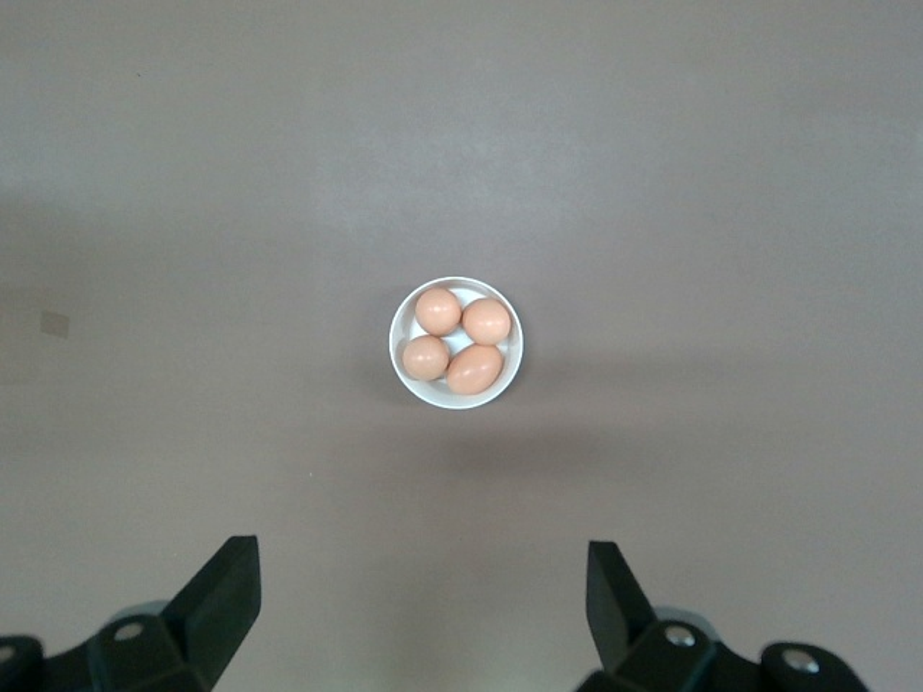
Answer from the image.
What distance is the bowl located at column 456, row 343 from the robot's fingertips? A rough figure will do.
roughly 36 centimeters
